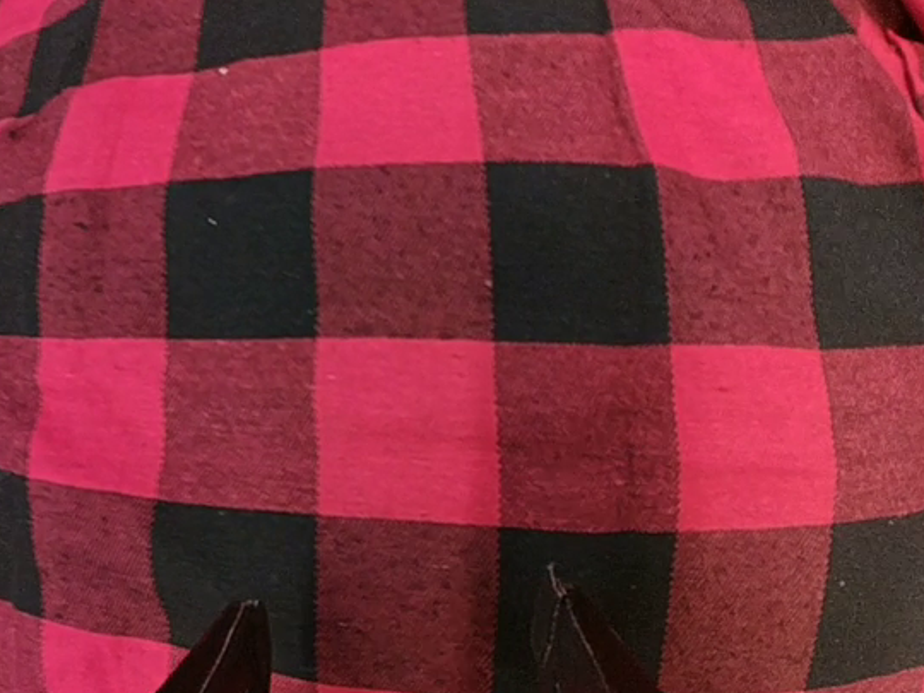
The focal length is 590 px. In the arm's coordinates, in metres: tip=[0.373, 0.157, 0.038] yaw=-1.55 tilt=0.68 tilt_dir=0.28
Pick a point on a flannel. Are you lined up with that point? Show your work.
Flannel: at (339, 274)
Going straight down, the gripper lands at: (410, 596)
Gap right in the image ≈ -0.016 m
Gap up in the image ≈ 0.071 m
Image right, in the arm's axes = (cos(yaw), sin(yaw)) = (cos(-1.55), sin(-1.55)) = (0.021, -1.000)
Image up, in the arm's axes = (-sin(yaw), cos(yaw)) = (1.000, 0.021)
Move = gap right · image right + gap up · image up = -0.016 · (0.021, -1.000) + 0.071 · (1.000, 0.021) = (0.071, 0.017) m
Target = tip + move = (0.373, 0.157) + (0.071, 0.017) = (0.444, 0.174) m
Length of the move = √(0.071² + 0.017²) = 0.073 m
Lined up (within 0.02 m)? 0.073 ≥ 0.02, so no
